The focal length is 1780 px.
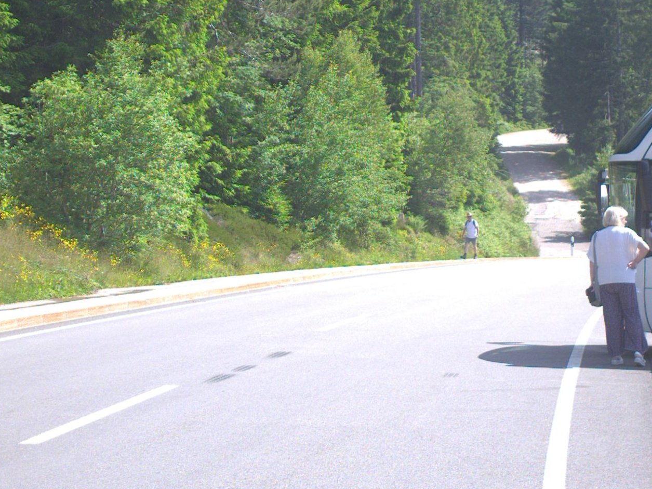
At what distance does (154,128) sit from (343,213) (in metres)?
20.0

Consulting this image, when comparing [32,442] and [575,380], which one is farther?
[575,380]

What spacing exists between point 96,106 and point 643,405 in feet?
85.6

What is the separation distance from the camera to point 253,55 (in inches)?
2154

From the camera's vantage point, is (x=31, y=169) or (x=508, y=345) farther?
(x=31, y=169)

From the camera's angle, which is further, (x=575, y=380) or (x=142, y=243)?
(x=142, y=243)

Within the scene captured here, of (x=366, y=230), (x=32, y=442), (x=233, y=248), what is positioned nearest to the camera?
(x=32, y=442)

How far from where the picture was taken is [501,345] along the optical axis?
69.4 feet

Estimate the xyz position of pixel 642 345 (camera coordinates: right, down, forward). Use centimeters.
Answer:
(333, 105, 1868)

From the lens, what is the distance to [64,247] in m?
34.4

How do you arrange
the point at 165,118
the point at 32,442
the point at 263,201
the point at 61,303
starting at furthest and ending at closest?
the point at 263,201 → the point at 165,118 → the point at 61,303 → the point at 32,442

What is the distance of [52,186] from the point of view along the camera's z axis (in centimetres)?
3890

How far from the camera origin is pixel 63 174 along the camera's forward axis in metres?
39.8

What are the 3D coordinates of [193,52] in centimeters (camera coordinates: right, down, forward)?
(-336, -480, 4491)

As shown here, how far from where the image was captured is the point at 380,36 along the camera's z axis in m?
74.7

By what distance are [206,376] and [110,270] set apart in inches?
769

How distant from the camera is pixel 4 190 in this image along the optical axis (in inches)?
1475

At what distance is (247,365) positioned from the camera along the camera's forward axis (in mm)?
17794

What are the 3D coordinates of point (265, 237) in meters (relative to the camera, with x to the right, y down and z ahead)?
(-1.76, -0.20, 51.88)

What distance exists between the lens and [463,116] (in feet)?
258

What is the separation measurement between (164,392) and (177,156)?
79.8 feet

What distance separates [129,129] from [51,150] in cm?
185

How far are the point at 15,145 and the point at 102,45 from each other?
4.39 metres
